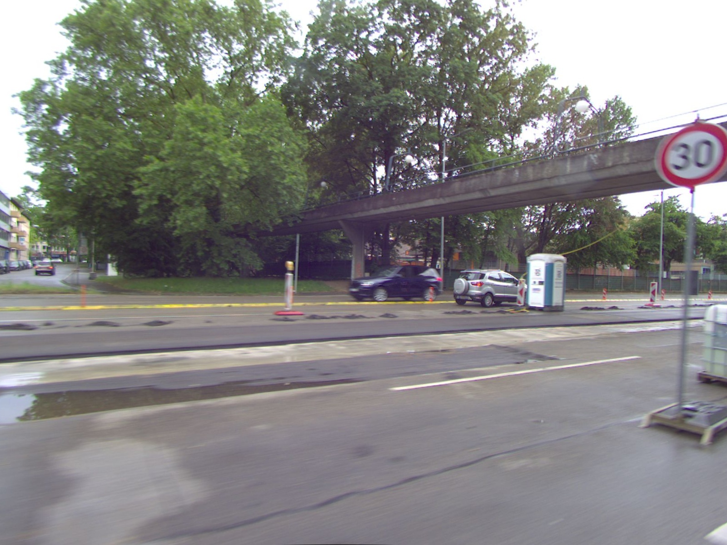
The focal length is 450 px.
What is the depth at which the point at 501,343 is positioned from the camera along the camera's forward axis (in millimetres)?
9563

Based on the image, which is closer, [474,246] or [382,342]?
[382,342]

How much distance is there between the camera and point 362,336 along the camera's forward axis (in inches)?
398

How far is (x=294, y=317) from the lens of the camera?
1253 cm

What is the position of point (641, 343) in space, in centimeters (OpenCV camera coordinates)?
(627, 154, 1045)

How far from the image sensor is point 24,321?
9881mm

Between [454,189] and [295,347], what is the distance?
50.4 ft

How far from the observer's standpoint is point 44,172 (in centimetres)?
2764

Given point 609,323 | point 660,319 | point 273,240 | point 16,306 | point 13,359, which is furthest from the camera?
point 273,240

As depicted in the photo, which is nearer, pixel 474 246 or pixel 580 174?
pixel 580 174

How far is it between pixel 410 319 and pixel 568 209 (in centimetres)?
3548

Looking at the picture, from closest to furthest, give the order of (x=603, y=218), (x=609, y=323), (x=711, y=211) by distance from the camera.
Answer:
(x=609, y=323), (x=603, y=218), (x=711, y=211)

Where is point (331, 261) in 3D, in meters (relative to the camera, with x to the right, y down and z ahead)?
(-3.05, -0.97, 41.27)

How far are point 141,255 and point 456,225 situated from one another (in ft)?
85.1

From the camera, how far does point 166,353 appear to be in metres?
7.56

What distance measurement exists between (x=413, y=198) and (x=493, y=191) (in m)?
5.16

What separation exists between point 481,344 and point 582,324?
20.5 ft

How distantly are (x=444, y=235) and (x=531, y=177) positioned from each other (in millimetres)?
13616

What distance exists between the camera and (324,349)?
8.43 m

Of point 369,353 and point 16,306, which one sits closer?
point 369,353

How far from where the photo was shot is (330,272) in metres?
39.0

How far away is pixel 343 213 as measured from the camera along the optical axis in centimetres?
3055

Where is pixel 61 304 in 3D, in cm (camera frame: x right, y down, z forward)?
(-923, 93, 1323)
